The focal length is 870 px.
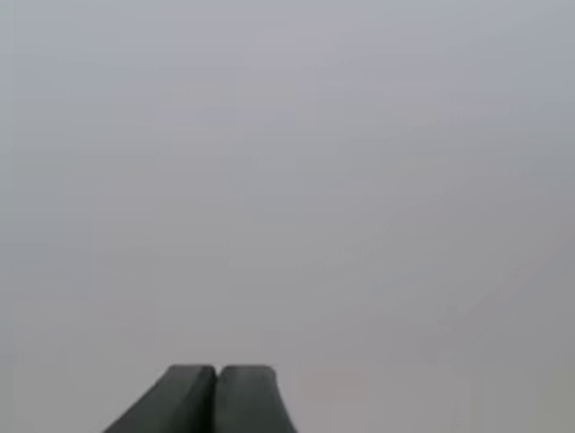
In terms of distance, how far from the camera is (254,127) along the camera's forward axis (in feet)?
1.34

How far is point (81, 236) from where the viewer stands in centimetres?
44.2

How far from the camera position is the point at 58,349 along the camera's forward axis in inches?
18.71

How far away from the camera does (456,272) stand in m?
0.44

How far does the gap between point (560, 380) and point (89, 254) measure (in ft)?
0.85

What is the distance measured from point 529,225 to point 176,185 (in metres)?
0.17

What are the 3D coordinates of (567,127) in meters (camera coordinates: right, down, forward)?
(0.131, -0.042, 0.403)

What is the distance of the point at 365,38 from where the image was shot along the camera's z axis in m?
0.39

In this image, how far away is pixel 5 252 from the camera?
1.473ft

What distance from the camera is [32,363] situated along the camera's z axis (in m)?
0.48

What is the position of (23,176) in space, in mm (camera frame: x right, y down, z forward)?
(-130, -20, 429)

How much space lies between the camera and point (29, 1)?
0.39m

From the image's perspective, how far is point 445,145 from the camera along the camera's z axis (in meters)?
0.41

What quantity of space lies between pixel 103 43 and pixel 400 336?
0.21 metres

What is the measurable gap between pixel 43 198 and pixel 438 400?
0.23m

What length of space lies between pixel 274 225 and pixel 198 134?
2.35 inches

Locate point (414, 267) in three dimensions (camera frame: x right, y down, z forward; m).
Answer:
(0.064, 0.026, 0.440)

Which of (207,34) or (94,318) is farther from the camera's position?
(94,318)

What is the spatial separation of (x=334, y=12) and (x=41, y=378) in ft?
0.85
